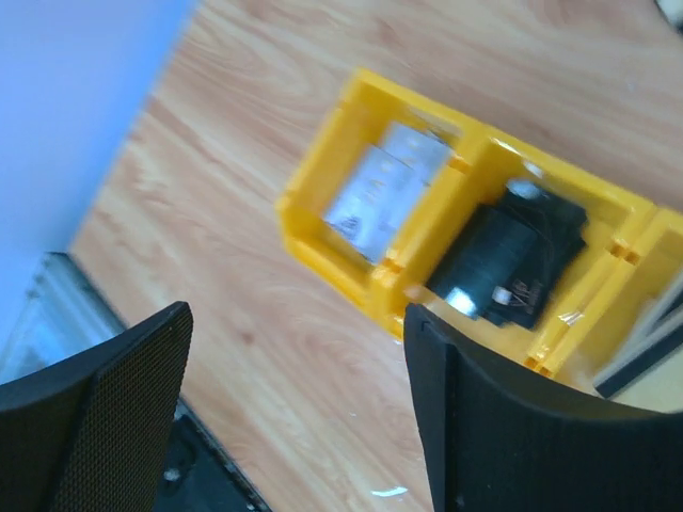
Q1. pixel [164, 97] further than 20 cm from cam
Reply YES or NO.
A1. YES.

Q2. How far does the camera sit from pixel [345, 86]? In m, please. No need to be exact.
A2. 0.48 m.

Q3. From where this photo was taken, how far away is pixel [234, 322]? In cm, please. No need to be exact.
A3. 51 cm.

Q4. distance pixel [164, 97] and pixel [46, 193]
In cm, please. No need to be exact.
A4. 22 cm.

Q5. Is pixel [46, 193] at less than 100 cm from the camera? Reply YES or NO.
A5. YES.

